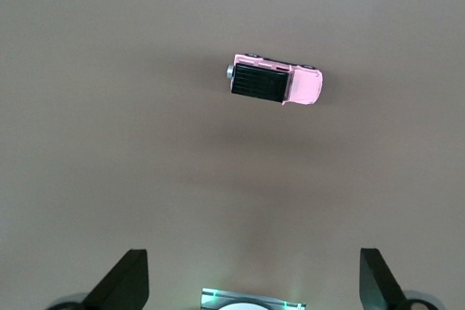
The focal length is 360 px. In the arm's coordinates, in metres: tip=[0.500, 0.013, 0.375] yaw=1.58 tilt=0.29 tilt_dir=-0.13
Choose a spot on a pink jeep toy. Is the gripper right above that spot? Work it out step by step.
Pink jeep toy: pixel (259, 77)
Going straight down, the gripper lands at: (278, 72)
Error right in the image ~ -0.026 m
Error up in the image ~ -0.006 m
Image right, in the arm's axes = (cos(yaw), sin(yaw)) = (cos(1.58), sin(1.58)) = (-0.009, 1.000)
Image up, in the arm's axes = (-sin(yaw), cos(yaw)) = (-1.000, -0.009)
Move = error right * image right + error up * image up = -0.026 * (-0.009, 1.000) + (-0.006) * (-1.000, -0.009) = (0.006, -0.026) m
Goal = tip + move = (0.500, 0.013) + (0.006, -0.026) = (0.506, -0.013) m
Length of the move = sqrt(0.006**2 + (-0.026)**2) = 0.027 m
Lined up (within 0.02 m)? 0.027 >= 0.02, so no
